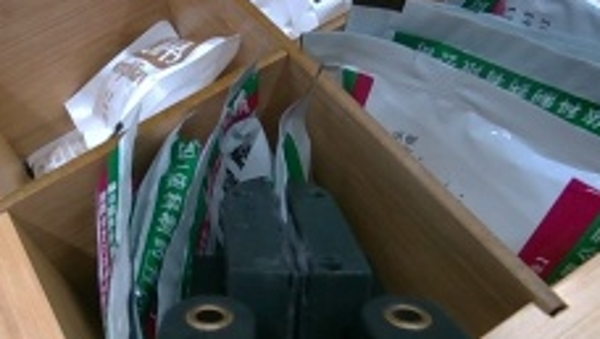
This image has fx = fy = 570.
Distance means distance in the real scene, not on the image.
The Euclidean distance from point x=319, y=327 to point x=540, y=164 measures 6.1 centimetres.
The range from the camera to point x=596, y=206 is 11.2 centimetres.
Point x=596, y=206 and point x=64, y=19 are 14.3 centimetres apart.
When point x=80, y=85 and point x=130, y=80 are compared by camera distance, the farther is point x=80, y=85.
